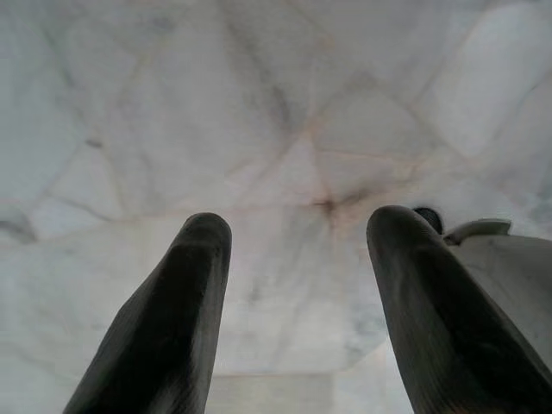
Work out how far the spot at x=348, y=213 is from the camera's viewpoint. 62.9 centimetres
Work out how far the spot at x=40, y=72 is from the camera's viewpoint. 78.2 centimetres
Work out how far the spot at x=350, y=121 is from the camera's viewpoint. 61.9 centimetres
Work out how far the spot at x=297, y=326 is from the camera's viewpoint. 65.1 centimetres
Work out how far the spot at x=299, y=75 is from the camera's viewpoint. 62.5 centimetres
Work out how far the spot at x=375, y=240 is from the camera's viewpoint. 9.8 centimetres
